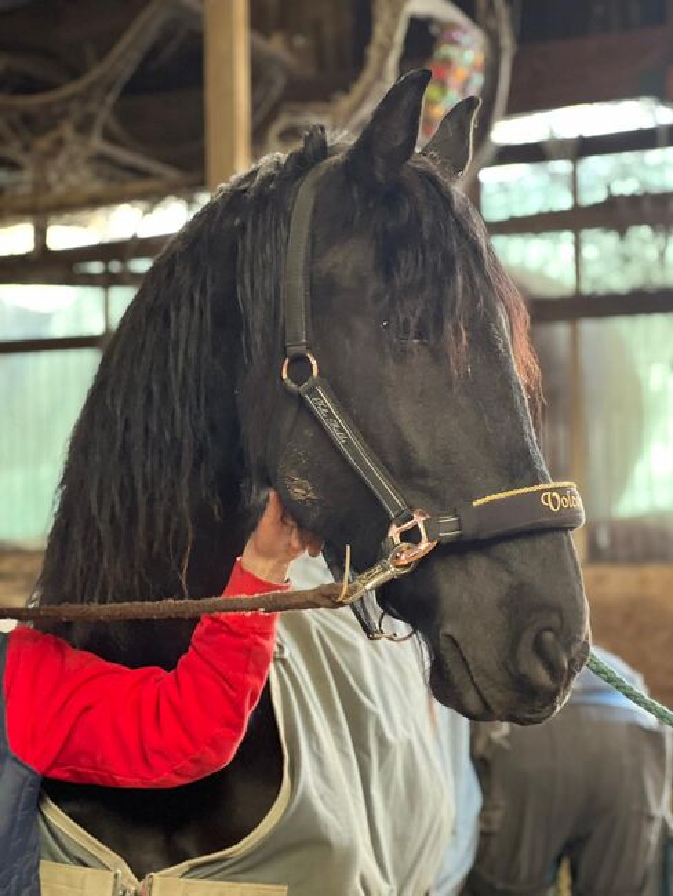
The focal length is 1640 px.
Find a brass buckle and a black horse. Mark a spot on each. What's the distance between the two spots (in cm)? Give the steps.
Brass buckle: pixel (410, 547), depth ≈ 154.4 cm
Black horse: pixel (255, 436), depth ≈ 166.2 cm
Gap across the image ≈ 18.5 cm
Depth gap = 166.2 - 154.4 = 11.8 cm
Total distance = √(gap across the image² + depth gap²) = √(18.5² + 11.8²) = 21.9 cm
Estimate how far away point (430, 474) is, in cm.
156.9
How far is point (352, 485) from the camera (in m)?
1.60
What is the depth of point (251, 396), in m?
1.67
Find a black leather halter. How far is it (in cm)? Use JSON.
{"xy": [364, 461], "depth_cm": 157.5}
